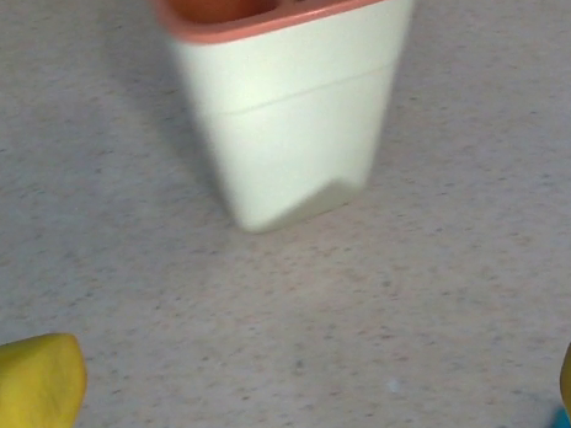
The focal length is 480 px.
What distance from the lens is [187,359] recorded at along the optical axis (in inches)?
13.42

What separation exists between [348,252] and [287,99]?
158 millimetres

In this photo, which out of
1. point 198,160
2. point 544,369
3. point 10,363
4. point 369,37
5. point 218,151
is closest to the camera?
point 10,363

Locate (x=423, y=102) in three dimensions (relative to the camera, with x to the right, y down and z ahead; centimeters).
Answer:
(13.1, -10.5, 44.1)

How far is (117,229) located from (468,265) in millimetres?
278

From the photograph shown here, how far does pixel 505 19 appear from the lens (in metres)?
0.493

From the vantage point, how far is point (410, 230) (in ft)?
1.239

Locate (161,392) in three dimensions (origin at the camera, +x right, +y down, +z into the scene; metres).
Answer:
(-0.082, 0.119, 0.331)

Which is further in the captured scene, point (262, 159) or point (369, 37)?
point (262, 159)

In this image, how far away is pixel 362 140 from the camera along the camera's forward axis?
319 mm

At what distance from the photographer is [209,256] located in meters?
0.378

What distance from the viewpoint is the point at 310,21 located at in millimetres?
217

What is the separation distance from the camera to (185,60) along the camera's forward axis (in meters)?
0.220

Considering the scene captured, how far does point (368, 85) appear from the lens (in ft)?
0.892

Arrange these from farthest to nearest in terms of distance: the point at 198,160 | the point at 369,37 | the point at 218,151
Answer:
the point at 198,160 > the point at 218,151 > the point at 369,37

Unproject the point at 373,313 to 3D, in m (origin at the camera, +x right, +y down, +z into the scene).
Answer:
(0.064, 0.071, 0.348)

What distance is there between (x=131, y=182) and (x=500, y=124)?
13.11 inches

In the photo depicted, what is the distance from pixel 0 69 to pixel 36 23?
0.072 m

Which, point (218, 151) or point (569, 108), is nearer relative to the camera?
point (218, 151)

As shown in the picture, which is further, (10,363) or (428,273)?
(428,273)

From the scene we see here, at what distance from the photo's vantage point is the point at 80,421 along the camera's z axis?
326mm

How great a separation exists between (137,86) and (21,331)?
0.241m

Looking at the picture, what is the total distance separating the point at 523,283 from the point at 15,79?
50.3 cm
